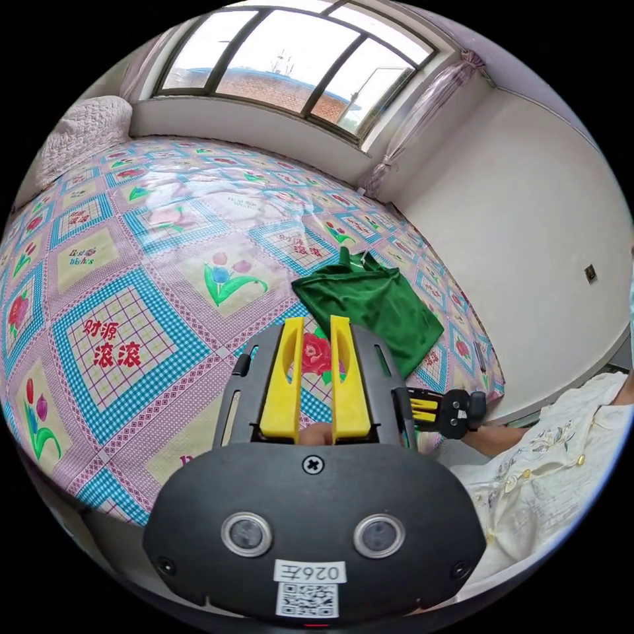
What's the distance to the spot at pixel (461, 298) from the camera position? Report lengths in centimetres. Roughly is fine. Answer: 125 cm
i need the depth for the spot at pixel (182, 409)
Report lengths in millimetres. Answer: 226 mm
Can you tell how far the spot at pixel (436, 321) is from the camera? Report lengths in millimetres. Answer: 745 mm
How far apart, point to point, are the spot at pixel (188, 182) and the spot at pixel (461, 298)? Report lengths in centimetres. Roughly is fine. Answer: 186 cm
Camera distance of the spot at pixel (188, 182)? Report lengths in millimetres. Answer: 484 mm
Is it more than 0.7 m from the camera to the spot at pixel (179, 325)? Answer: no
